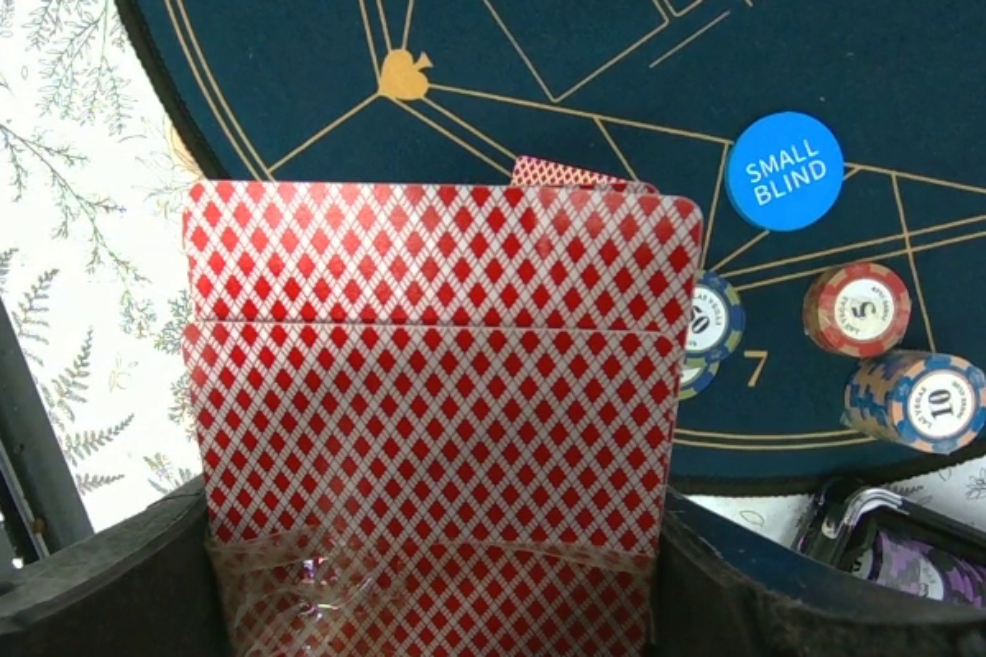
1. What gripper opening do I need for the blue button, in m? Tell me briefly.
roughly 0.051 metres
